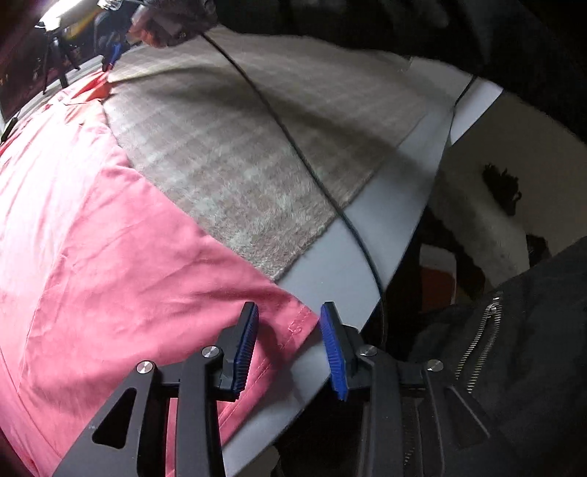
Comparing the spot at pixel 459,230 with the spot at pixel 303,250, the nearer to the camera is the spot at pixel 303,250.
From the camera's viewpoint, the farther of the spot at pixel 358,270 and the spot at pixel 316,57 is the spot at pixel 316,57.
The camera is separated from the spot at pixel 169,392 by six centimetres.
Of the spot at pixel 206,299 and the spot at pixel 203,184, nearest the camera position is the spot at pixel 206,299.
As the crow flies, the spot at pixel 316,57 to the spot at pixel 203,184 is forty-seven centimetres.
